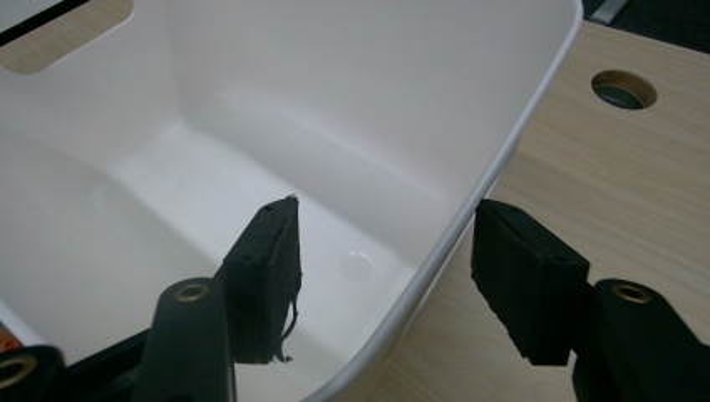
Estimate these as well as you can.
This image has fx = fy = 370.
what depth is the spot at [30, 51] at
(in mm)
It's roughly 380 millimeters from the lens.

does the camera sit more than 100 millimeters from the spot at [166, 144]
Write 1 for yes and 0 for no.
1

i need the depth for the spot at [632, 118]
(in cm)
I'd estimate 28.4 centimeters.

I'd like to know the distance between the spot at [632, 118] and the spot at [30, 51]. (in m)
They're about 0.574 meters apart.

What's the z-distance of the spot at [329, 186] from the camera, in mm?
Close to 256 millimeters.

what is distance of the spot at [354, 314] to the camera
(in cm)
Close to 21.1 centimeters.

